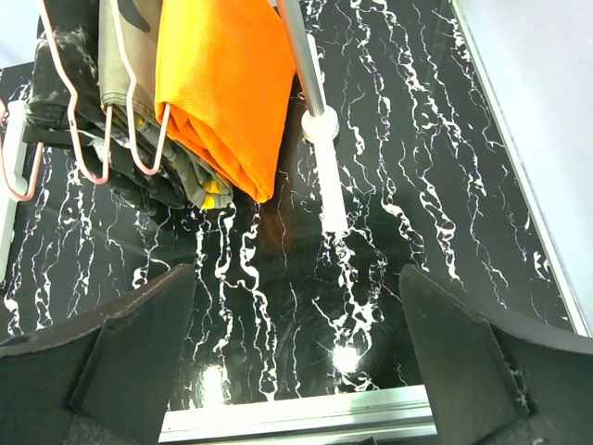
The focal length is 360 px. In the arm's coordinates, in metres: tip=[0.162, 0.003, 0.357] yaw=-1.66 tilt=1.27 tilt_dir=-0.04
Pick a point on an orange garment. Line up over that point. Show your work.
Orange garment: at (225, 64)
Where the gripper would land: (344, 343)
Offset right in the picture ≈ -0.101 m
Offset up in the picture ≈ 0.275 m
Picture right, in the arm's axes = (cos(yaw), sin(yaw)) = (cos(-1.66), sin(-1.66)) = (-0.089, -0.996)
Picture up, in the arm's axes = (-sin(yaw), cos(yaw)) = (0.996, -0.089)
Move = offset right × picture right + offset up × picture up = -0.101 × (-0.089, -0.996) + 0.275 × (0.996, -0.089) = (0.283, 0.076) m
Goal = tip + move = (0.162, 0.003) + (0.283, 0.076) = (0.445, 0.079) m
Distance to move = √(0.283² + 0.076²) = 0.293 m
Lined up to begin with (within 0.02 m)? 0.293 ≥ 0.02, so no
